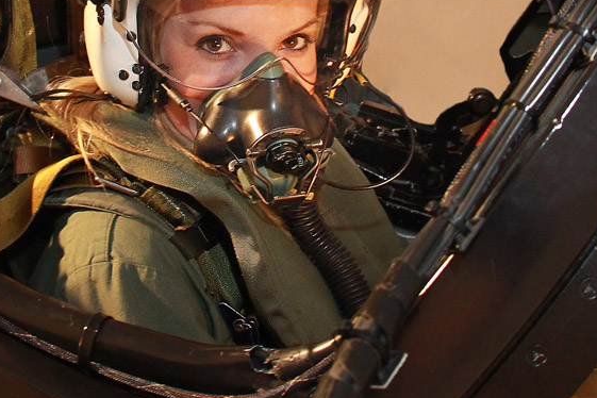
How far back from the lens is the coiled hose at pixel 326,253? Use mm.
~925 mm.

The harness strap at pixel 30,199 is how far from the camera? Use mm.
~890 mm.

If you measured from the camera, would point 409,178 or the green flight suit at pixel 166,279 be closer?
The green flight suit at pixel 166,279.

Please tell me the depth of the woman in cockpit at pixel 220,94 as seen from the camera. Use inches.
~33.9 in.

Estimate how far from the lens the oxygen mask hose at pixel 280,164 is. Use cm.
~84.4 cm.

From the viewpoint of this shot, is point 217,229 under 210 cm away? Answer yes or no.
Yes.

